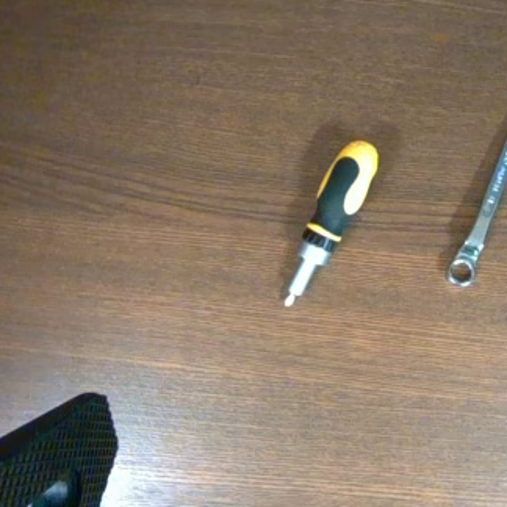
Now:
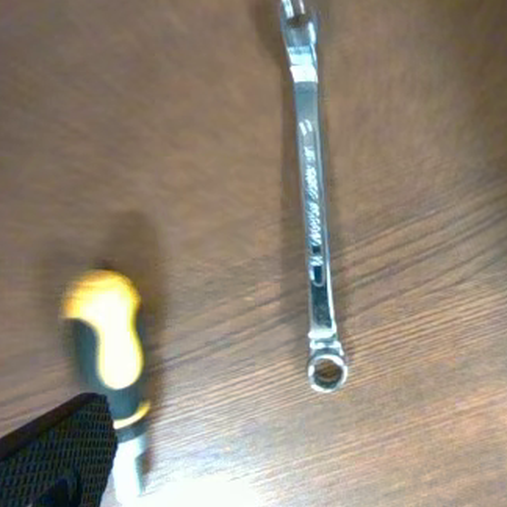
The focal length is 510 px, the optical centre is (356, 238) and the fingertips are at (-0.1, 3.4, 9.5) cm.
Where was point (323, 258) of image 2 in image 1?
[495, 201]
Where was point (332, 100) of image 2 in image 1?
out of view
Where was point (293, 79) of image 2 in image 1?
out of view
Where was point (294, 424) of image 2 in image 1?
[418, 302]
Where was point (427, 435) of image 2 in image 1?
[499, 351]
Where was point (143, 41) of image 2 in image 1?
[448, 42]
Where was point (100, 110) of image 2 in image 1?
[406, 63]
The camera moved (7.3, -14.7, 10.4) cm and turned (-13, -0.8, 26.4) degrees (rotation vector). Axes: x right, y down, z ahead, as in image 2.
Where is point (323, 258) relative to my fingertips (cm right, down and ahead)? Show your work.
Match in image 1: (495, 201)
Lens distortion: small
Without the rotation = (495, 201) rotated by (13, 0.8, -26.4) degrees = (450, 20)
Disparity in y = 20 - 258 = -238 px
Pixels from centre = 20 - 238 = -218 px
Depth = (focal length * move down - pixels from centre * move ahead) / disparity = (510 * (-14.7) - (-218) * 10.4) / (-238) = (-7497 - (-2267.2)) / (-238) = -5229.8 / (-238) = 22.0 cm
Right of the camera = (x - centre x) * depth / focal length = (323 - 356) * 22.0 / 510 = -1.4 cm
Down from the camera = (y - centre y) * depth / focal length = (258 - 238) * 22.0 / 510 = 0.9 cm
Offset = (right, down, depth) - fingertips = (-1.4, 0.9, 22.0) - (-0.1, 3.4, 9.5) = (-1.3, -2.5, 12.5) cm
Between the fingers? no
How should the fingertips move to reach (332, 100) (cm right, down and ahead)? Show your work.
Match in image 1: out of view, so can't triangulate
Depth by eye ≈ 21.6 cm
Right of the camera = (x - centre x) * depth / focal length = (332 - 356) * 21.6 / 510 = -1.0 cm
Down from the camera = (y - centre y) * depth / focal length = (100 - 238) * 21.6 / 510 = -5.8 cm
Offset = (right, down, depth) - fingertips = (-1.0, -5.8, 21.6) - (-0.1, 3.4, 9.5) = (-0.9, -9.2, 12.1) cm
Between the fingers? no
